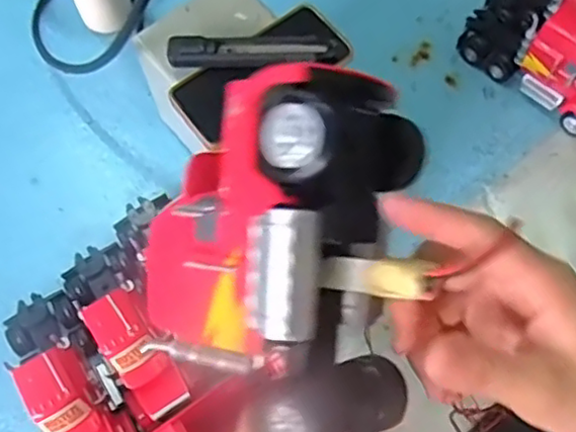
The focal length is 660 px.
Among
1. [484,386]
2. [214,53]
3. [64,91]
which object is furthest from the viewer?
[64,91]

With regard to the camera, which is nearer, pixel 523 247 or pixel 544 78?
pixel 523 247

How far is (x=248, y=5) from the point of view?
0.671 m

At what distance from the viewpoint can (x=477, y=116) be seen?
79.8cm

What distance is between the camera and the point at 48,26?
34.32 inches

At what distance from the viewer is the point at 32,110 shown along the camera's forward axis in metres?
0.824

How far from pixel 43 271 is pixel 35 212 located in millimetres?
77

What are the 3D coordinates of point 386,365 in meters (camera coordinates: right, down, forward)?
(0.043, 0.066, 0.290)

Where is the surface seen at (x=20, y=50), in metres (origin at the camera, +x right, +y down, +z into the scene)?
(-0.344, -0.213, 0.857)

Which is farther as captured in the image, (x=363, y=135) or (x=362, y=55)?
(x=362, y=55)

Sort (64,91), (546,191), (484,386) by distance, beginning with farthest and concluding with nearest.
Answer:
(64,91)
(546,191)
(484,386)

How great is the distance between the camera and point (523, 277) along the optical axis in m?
0.259

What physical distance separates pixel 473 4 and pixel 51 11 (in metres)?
0.550

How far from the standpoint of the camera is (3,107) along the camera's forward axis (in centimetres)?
82.8

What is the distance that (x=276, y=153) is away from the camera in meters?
0.241

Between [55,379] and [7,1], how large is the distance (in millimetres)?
552

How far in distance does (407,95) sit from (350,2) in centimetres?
15.8

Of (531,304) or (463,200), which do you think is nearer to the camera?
(531,304)

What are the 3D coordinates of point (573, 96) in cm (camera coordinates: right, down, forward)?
(32.1, -13.4, 75.0)

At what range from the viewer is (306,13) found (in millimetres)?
652

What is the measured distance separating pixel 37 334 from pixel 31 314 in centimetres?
2.3

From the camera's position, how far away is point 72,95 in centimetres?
82.8

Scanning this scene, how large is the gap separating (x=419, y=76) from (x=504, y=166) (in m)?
0.156
